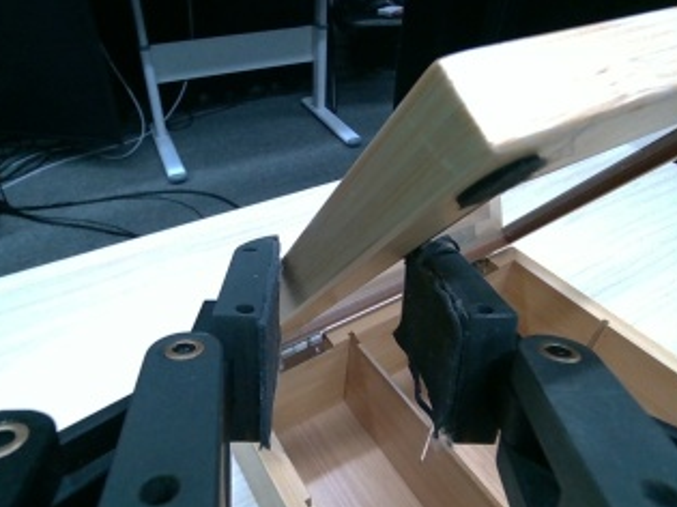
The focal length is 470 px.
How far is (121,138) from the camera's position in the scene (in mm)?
1861

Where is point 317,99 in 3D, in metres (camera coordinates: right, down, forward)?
(-0.107, -0.734, 2.227)

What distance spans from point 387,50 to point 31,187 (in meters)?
2.009

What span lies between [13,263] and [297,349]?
146.3 cm

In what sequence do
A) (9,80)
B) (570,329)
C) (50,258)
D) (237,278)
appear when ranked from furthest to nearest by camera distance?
1. (9,80)
2. (50,258)
3. (570,329)
4. (237,278)

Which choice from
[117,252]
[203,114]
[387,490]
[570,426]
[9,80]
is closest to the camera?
[570,426]

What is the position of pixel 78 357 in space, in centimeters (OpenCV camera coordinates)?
(-19.9, 8.0, 34.0)

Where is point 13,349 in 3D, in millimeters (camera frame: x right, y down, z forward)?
(-252, 74, 342)

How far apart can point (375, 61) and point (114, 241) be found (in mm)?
1898

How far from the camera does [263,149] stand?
200.6cm

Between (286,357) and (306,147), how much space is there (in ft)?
6.106

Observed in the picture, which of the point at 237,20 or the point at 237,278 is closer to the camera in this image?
the point at 237,278

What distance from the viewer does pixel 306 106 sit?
234.6 cm

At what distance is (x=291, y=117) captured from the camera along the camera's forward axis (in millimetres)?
2284

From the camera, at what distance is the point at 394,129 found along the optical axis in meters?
0.066

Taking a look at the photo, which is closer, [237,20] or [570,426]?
[570,426]

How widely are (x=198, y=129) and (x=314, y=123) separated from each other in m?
0.548

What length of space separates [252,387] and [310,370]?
0.200 metres

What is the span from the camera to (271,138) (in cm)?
209.5

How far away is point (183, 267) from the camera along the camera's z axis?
1.399 feet

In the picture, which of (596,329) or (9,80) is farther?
(9,80)

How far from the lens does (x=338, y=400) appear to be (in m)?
0.311

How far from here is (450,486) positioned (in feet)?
0.778
